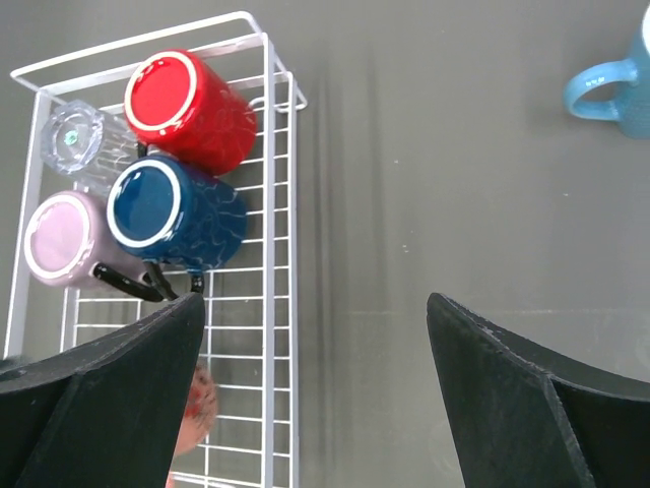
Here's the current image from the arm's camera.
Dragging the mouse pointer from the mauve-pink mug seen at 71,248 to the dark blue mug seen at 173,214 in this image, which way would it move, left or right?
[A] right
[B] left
A

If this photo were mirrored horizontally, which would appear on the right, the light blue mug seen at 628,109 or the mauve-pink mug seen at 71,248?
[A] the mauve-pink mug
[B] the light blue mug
A

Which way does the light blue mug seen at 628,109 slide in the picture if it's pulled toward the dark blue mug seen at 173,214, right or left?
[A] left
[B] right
A

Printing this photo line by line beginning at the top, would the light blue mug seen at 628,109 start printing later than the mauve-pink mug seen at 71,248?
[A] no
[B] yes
A

